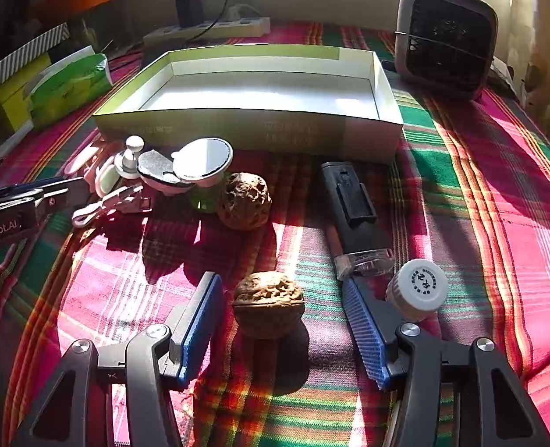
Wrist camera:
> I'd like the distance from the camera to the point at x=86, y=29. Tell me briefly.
Relative to the camera, the point at x=86, y=29 sits at a depth of 35.1 cm.
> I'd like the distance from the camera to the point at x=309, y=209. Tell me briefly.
Relative to the camera, the point at x=309, y=209 sits at a depth of 15.7 cm.
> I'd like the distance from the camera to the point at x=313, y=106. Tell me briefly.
Relative to the camera, the point at x=313, y=106 sits at a depth of 22.2 cm.
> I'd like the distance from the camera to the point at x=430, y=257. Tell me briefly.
Relative to the camera, the point at x=430, y=257 sits at a depth of 13.3 cm.
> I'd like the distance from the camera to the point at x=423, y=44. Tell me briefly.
Relative to the camera, the point at x=423, y=44 sits at a depth of 21.1 cm.
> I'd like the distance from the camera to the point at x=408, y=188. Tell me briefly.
Relative to the camera, the point at x=408, y=188 sits at a depth of 16.2 cm.
